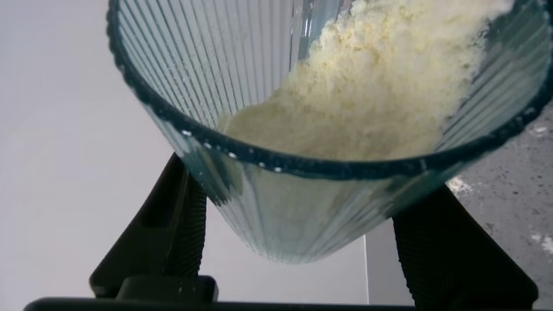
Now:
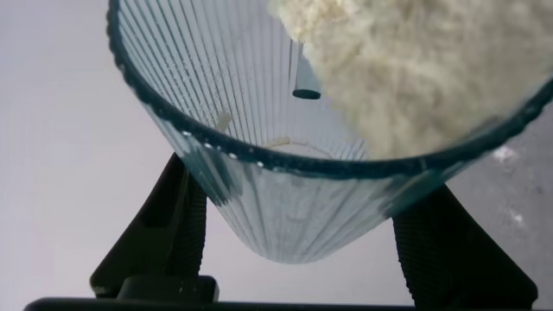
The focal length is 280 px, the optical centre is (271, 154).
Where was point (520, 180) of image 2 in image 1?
[473, 211]
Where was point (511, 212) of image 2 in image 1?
hidden
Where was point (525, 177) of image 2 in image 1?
[479, 208]
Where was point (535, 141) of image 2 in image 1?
[493, 172]
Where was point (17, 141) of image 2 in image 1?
out of view
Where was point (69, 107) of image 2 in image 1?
out of view
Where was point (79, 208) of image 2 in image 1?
out of view
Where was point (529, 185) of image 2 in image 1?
[481, 216]
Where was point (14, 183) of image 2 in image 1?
out of view
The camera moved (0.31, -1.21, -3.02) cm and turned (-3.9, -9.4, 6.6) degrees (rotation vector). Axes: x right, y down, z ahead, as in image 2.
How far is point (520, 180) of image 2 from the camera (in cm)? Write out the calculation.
In image 1: (473, 211)
Lens distortion: small
Corrected for the turn = (473, 211) rotated by (3.9, 9.4, -6.6) degrees = (556, 169)
Disparity in x = 556 − 520 = 36 px
Pixels from centre = 556 − 271 = 285 px
Depth = (focal length × move right − pixels from centre × move ahead) ÷ disparity = (280 × 0.31 − 285 × (-3.02)) ÷ 36 = (86.8 − (-860.7)) ÷ 36 = 947.5 ÷ 36 = 26.3 cm
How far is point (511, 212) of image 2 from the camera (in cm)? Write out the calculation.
In image 1: hidden, so can't triangulate
Estimated depth ≈ 30.2 cm
